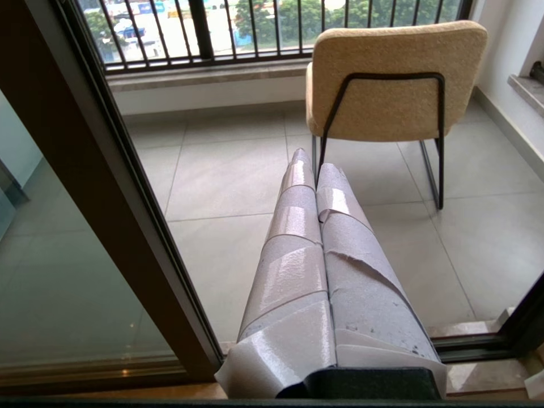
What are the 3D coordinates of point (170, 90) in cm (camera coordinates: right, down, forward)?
(-56.7, -62.7, 206.0)

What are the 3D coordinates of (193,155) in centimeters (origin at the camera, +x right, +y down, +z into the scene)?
(-41.2, -24.9, 191.9)

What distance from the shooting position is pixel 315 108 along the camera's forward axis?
130.0 centimetres

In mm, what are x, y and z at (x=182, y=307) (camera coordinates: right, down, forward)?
(-170, 195, 692)

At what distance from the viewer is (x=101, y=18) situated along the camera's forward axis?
187.9 centimetres

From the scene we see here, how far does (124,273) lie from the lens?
1.945ft

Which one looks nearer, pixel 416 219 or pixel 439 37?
pixel 439 37

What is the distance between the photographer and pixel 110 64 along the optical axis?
204.0 centimetres

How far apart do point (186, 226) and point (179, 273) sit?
3.069ft

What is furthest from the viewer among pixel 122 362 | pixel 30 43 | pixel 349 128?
pixel 349 128

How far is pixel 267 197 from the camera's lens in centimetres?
167.8

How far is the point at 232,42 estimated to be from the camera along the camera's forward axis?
2.012m

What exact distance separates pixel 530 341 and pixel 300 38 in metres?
1.744

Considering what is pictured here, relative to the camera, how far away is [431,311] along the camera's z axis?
4.079ft

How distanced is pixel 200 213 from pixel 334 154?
72.6 cm

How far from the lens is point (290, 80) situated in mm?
2086

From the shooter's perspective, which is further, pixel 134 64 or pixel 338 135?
pixel 134 64

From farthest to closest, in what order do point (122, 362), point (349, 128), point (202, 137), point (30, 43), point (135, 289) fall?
point (202, 137)
point (349, 128)
point (122, 362)
point (135, 289)
point (30, 43)

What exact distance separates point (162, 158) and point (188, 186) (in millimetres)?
274

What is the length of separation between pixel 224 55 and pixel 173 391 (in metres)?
1.702

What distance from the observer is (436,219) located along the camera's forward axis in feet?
5.020

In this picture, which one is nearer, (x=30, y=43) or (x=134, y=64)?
(x=30, y=43)

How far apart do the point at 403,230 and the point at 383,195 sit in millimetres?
211
